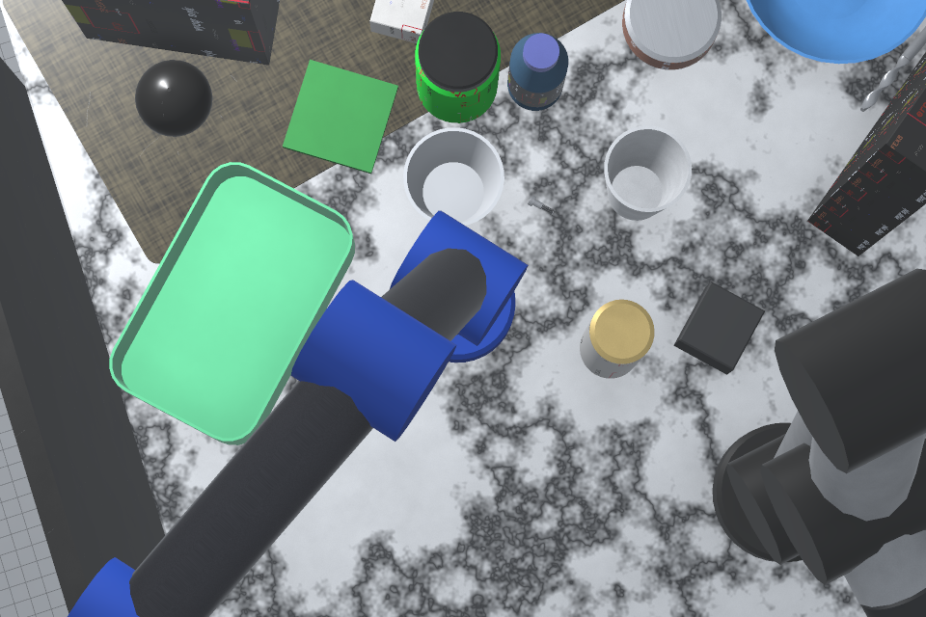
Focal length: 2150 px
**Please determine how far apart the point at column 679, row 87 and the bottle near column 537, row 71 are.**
approx. 0.17 m

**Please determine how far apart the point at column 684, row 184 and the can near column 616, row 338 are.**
approx. 0.15 m

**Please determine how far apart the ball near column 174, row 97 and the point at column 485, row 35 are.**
approx. 0.27 m

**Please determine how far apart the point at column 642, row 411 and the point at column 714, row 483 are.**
approx. 0.09 m

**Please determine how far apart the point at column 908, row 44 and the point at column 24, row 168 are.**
approx. 0.85 m

